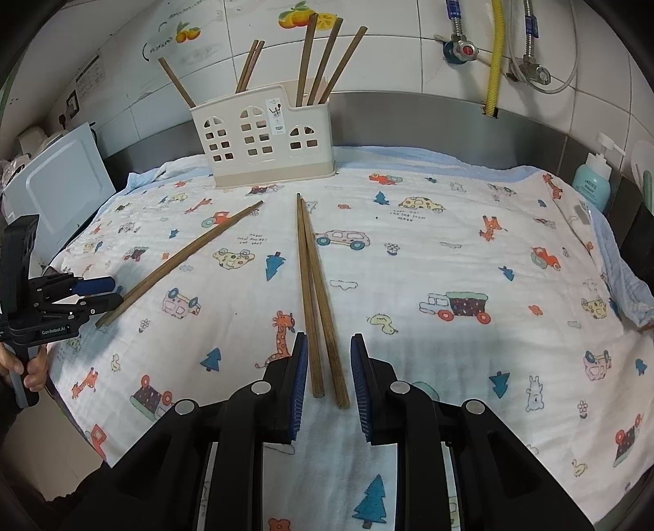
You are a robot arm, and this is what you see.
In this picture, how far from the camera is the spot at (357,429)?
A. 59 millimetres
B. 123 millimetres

B. 123 millimetres

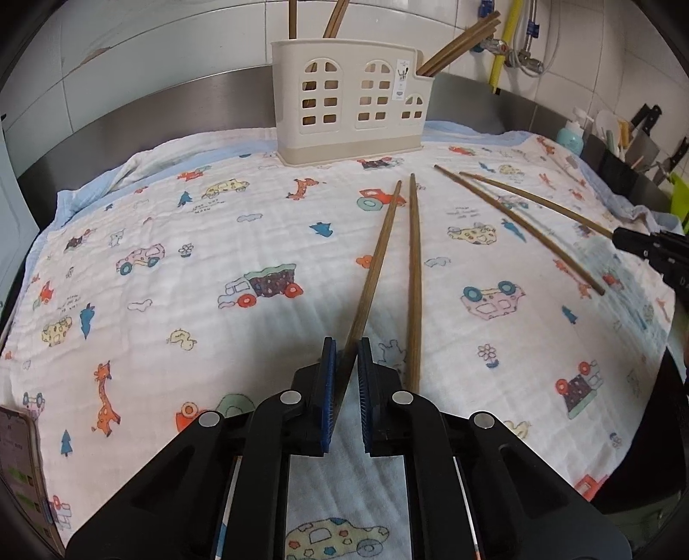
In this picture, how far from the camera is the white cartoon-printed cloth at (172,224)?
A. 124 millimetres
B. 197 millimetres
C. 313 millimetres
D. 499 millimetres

B. 197 millimetres

